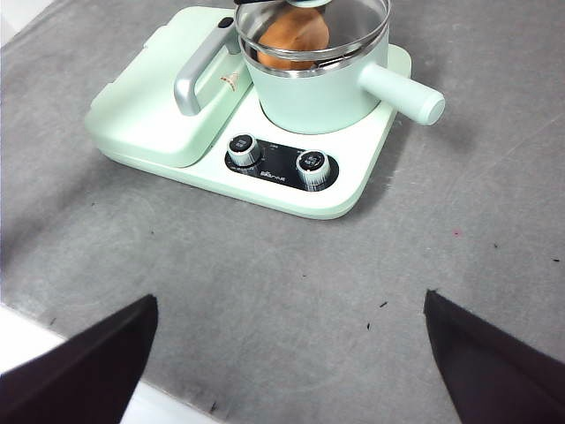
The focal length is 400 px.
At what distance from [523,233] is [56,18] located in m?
0.95

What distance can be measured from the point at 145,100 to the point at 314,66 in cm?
22.3

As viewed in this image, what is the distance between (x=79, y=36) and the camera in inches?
30.43

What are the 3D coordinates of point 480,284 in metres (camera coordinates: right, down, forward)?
(0.180, 0.070, 0.377)

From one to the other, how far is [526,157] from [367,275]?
0.22 meters

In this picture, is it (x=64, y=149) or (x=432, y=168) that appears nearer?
(x=432, y=168)

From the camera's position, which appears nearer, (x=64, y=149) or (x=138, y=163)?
(x=138, y=163)

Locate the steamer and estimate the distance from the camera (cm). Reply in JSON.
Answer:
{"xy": [322, 89], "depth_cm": 39.2}

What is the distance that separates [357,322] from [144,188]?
325 millimetres

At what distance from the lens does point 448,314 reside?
0.343 ft

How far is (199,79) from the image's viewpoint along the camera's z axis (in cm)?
45.2

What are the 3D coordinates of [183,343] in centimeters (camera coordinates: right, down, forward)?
(-10.7, 13.4, 40.2)

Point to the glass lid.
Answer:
(357, 23)

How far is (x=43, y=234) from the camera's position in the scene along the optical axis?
20.40 inches

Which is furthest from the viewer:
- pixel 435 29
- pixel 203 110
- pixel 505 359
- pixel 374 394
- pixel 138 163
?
pixel 435 29

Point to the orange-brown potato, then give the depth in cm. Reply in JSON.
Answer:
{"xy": [293, 32], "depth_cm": 41.1}

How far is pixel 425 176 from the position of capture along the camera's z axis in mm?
454

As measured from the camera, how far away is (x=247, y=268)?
43.4 centimetres

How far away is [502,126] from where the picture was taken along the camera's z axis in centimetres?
46.9

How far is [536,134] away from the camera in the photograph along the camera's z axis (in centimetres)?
45.4
